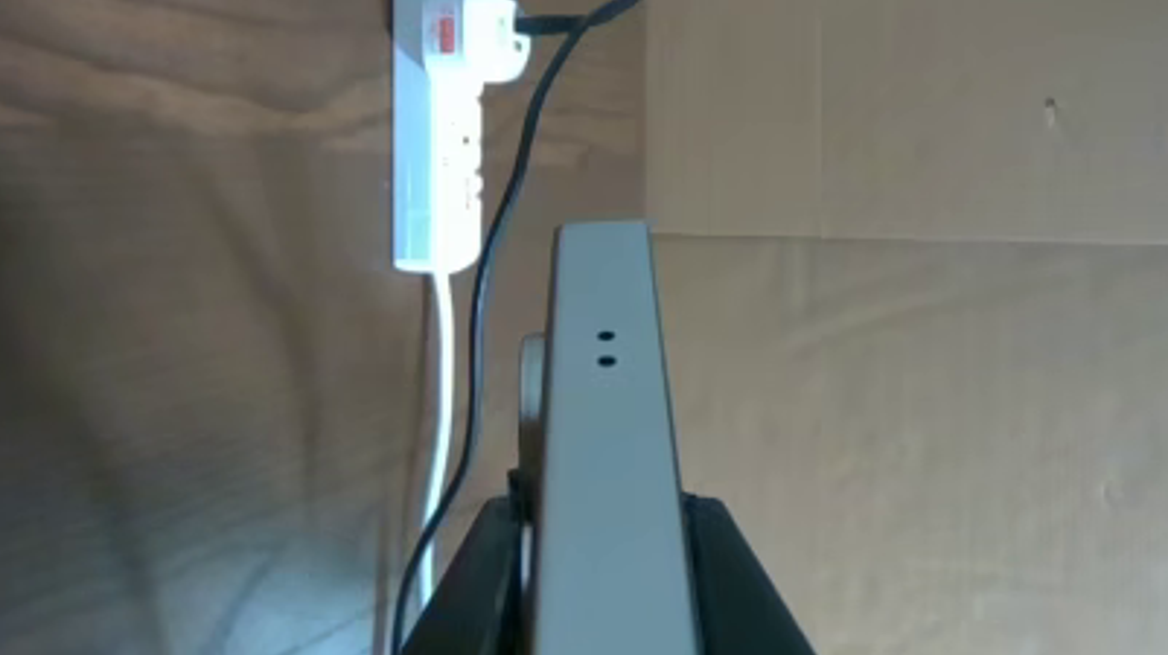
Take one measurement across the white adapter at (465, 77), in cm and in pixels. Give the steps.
True size ≈ 6.4 cm
Edge pixels: (394, 77), (517, 77)
Size in pixels = 517 - 394 = 123 px
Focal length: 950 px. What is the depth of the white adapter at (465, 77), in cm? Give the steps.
Distance = focal length * true size / size in pixels = 950 * 6.4 / 123 = 49.4 cm
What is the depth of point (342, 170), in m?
0.46
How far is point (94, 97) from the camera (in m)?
0.32
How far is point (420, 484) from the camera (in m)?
0.53
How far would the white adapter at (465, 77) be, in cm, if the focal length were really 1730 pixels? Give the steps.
Distance = focal length * true size / size in pixels = 1730 * 6.4 / 123 = 90.0 cm
